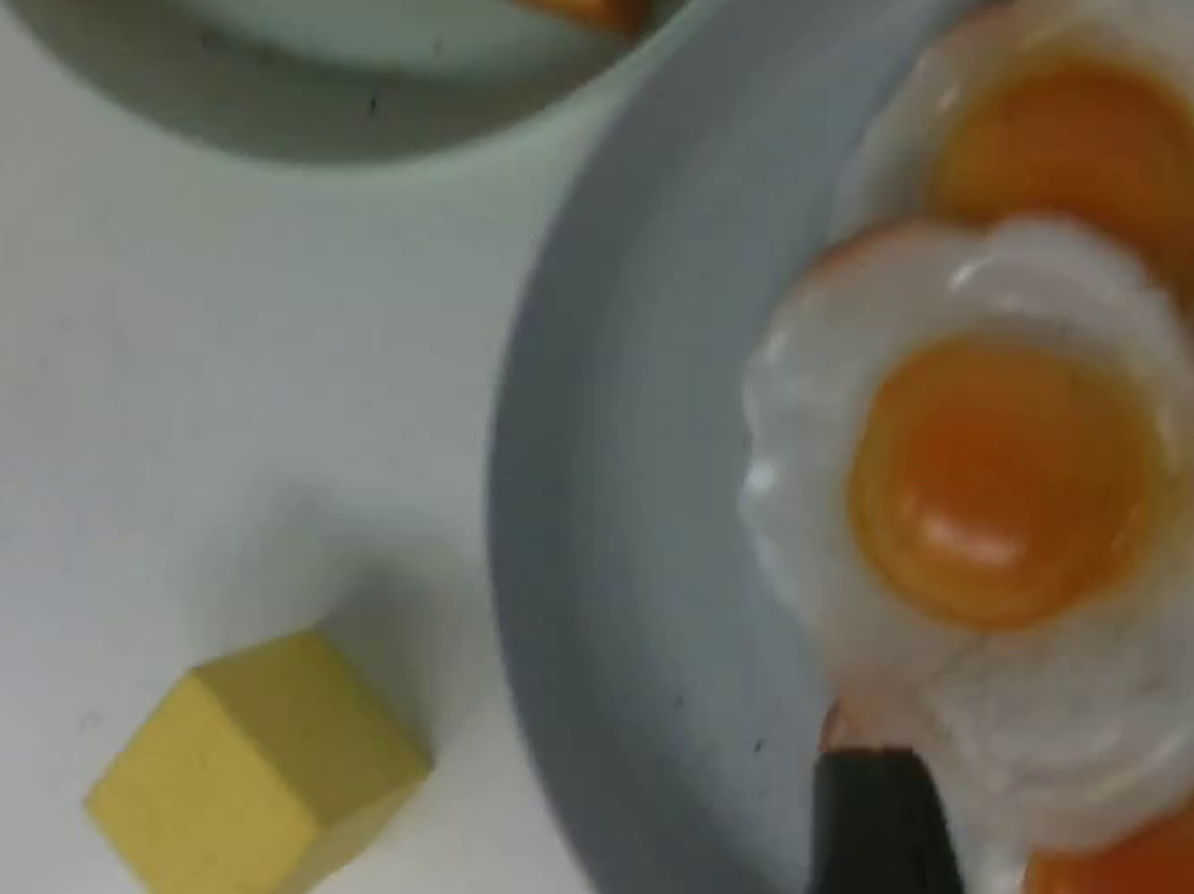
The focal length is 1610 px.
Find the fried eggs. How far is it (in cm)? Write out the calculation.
Pixel: (996, 490)
Edges: (858, 240), (1176, 802)
Size in pixels = sqrt((1176 - 858)^2 + (802 - 240)^2) = 646 px
Real size ≈ 8.9 cm
Distance from the camera = focal length * real size / size in pixels = 1610 * 8.9 / 646 = 22.2 cm
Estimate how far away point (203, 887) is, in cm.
26.2
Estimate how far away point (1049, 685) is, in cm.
22.1
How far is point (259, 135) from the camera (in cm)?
27.1
